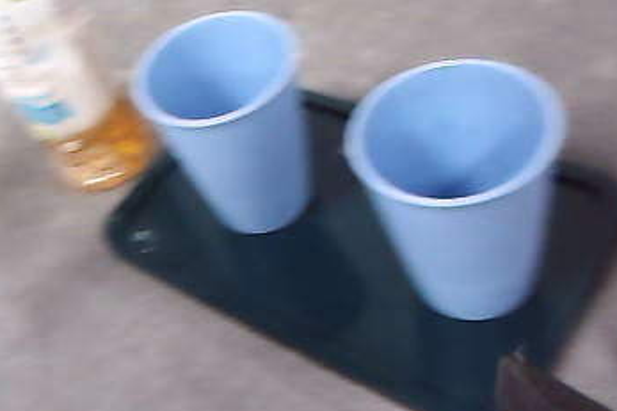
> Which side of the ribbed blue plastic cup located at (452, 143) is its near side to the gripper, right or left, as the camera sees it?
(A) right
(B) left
(B)
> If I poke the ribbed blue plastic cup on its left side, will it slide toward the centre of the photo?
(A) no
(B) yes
(A)
